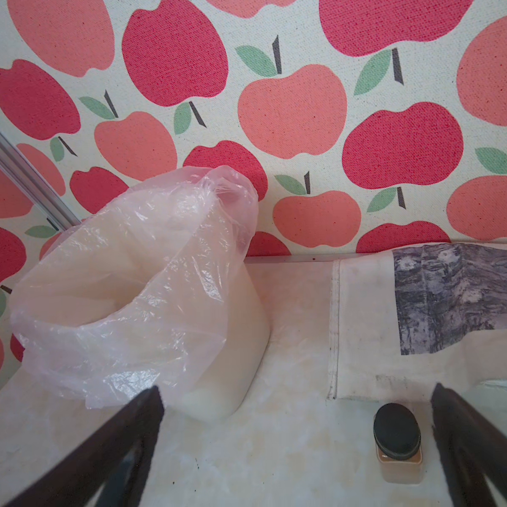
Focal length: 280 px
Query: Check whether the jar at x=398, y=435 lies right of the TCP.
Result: Yes.
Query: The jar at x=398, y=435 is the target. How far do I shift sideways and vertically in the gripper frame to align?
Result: Right 98 millimetres, down 185 millimetres.
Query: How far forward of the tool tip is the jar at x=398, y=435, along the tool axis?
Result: 105 millimetres.
